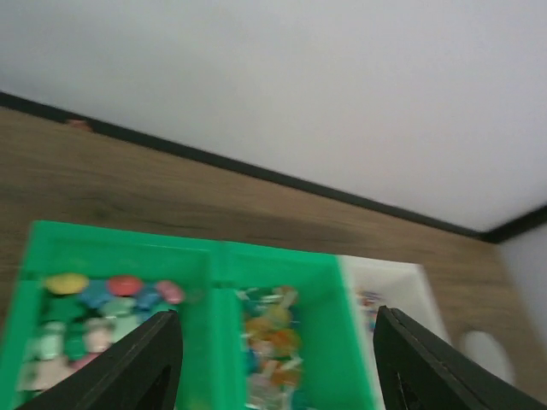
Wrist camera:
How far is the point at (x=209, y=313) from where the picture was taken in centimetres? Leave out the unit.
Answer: 22.8
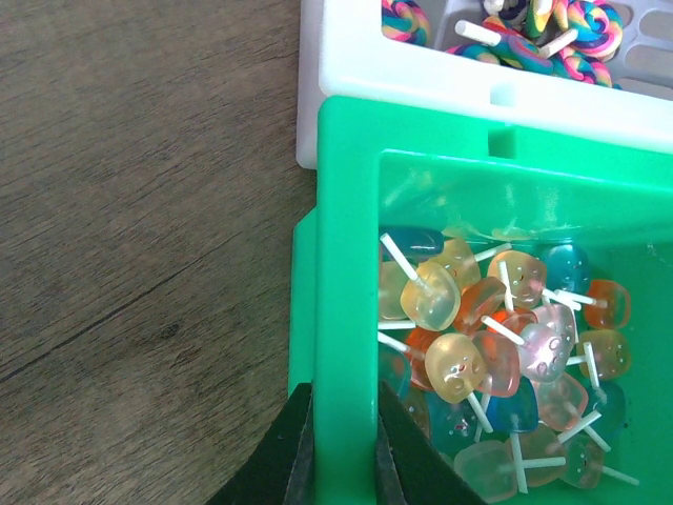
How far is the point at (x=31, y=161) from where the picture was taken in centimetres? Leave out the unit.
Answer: 11.9
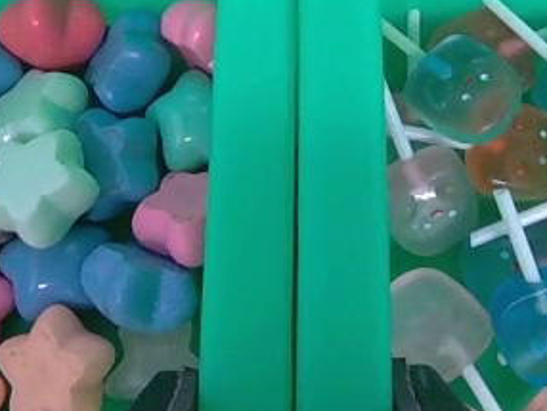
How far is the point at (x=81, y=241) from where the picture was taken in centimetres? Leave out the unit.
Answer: 15.3
